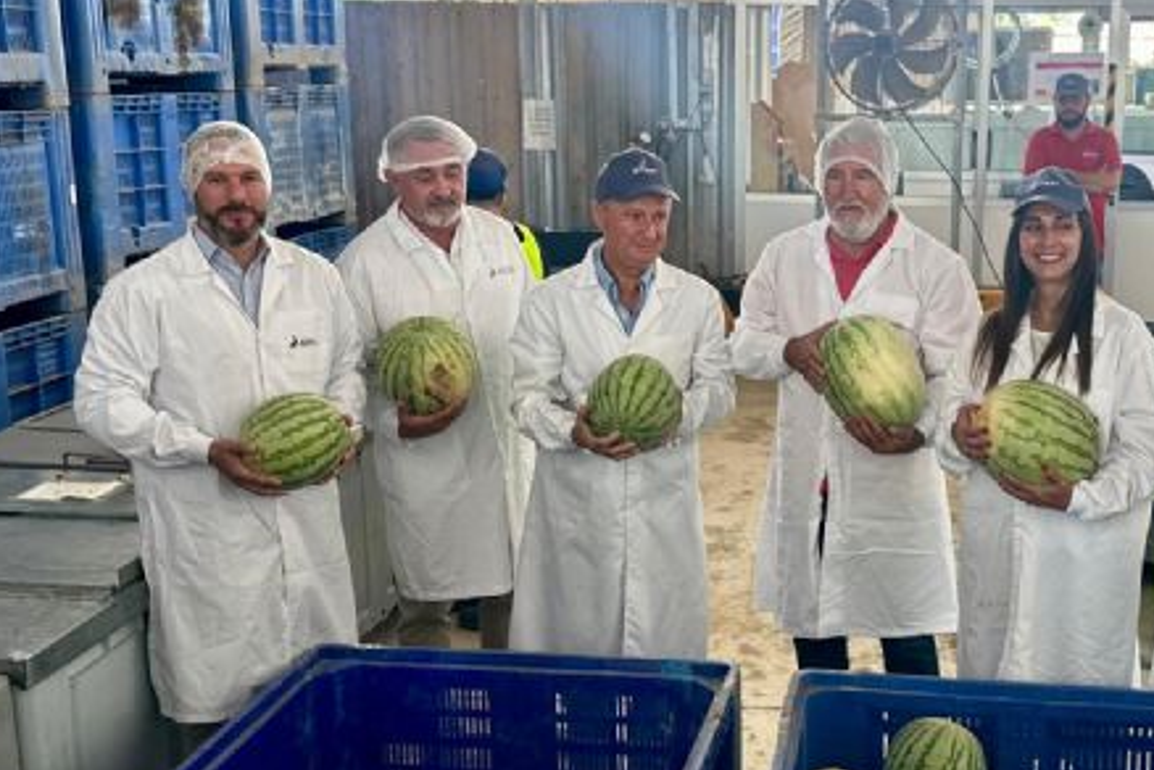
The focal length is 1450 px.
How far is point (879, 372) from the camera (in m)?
3.531
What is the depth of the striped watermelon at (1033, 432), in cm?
313.1
